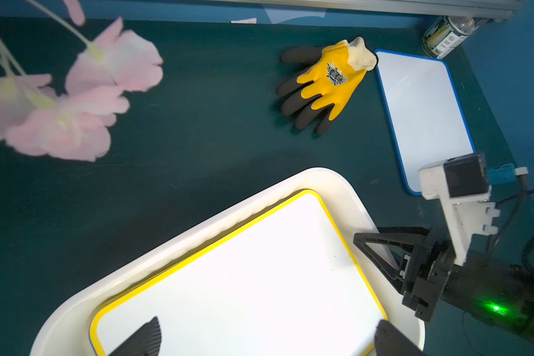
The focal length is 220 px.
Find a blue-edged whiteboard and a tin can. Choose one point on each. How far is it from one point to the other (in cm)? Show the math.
Blue-edged whiteboard: at (426, 118), depth ≈ 44.4 cm
Tin can: at (450, 30), depth ≈ 45.2 cm
Offset across the image ≈ 18.2 cm
Depth offset = 45.2 − 44.4 = 0.8 cm
Distance = √(offset across the image² + depth offset²) = √(18.2² + 0.8²) = 18.2 cm
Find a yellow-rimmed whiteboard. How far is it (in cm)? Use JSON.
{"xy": [266, 307], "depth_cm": 27.8}
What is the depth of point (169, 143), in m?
0.30
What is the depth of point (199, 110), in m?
0.32
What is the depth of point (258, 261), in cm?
28.7
